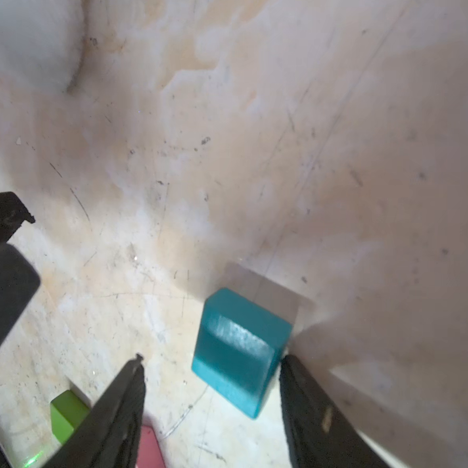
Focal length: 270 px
Query: Of the green block near column 70, row 411 and the teal block near column 244, row 335, which is a longer way from the camera? Tell me briefly.
Result: The green block is further.
Query: Any idea how wide the teal block near column 244, row 335 is? Tell me briefly.
Result: Probably around 30 mm.
